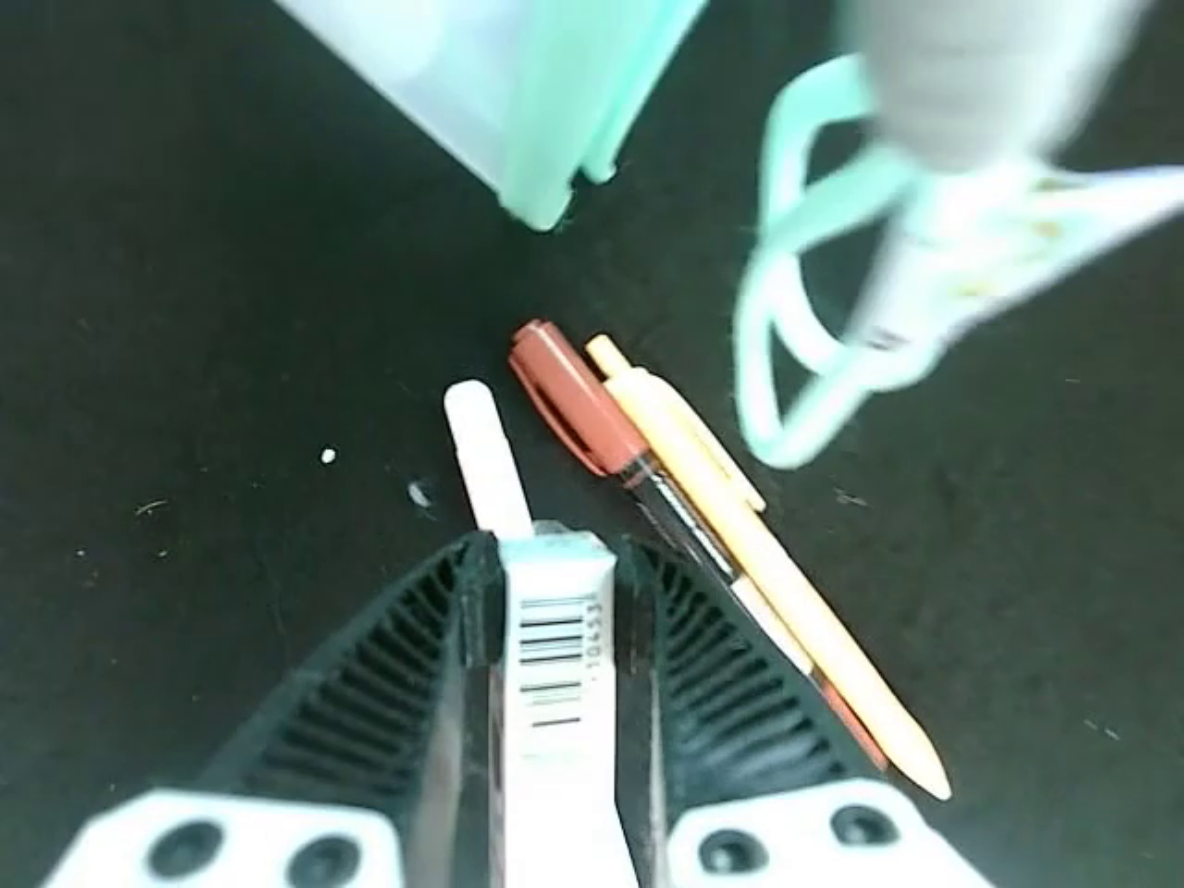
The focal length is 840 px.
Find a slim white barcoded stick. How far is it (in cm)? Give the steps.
Position in the image: (491, 463)
Opposite edges: (459, 469), (512, 454)
Apparent size = sqrt((512 - 459)^2 + (469 - 454)^2) = 55 px
Real size ≈ 1.4 cm
Distance = focal length * real size / apparent size = 840 * 1.4 / 55 = 21.4 cm
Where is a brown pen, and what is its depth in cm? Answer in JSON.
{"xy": [576, 396], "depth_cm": 21.2}
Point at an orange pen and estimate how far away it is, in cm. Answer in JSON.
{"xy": [779, 572], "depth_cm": 21.5}
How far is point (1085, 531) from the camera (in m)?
0.26
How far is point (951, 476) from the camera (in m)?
0.25
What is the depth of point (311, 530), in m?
0.23
